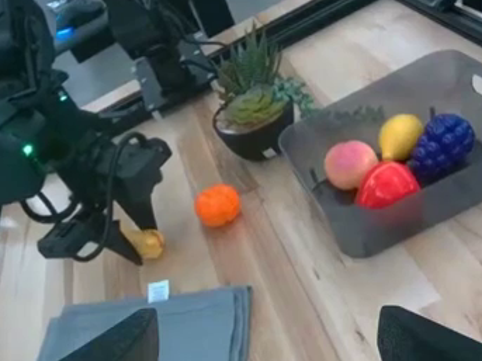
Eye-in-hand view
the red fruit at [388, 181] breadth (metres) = 0.052
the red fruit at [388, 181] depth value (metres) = 0.403
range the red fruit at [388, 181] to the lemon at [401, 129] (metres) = 0.085
